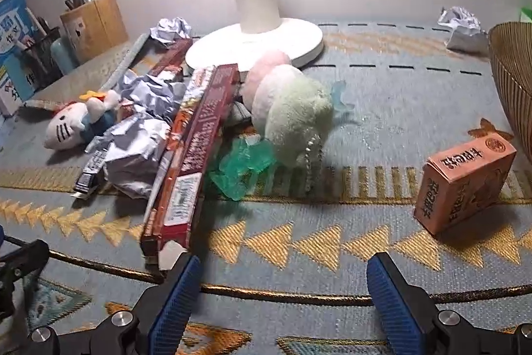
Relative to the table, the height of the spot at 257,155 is 16 mm.
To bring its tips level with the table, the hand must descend 19 mm.
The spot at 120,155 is 39 mm above the table.
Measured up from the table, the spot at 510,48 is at 52 mm.
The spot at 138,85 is 47 mm above the table.
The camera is 139 mm above the table.
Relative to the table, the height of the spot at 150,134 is 38 mm.
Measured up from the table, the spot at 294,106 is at 52 mm.
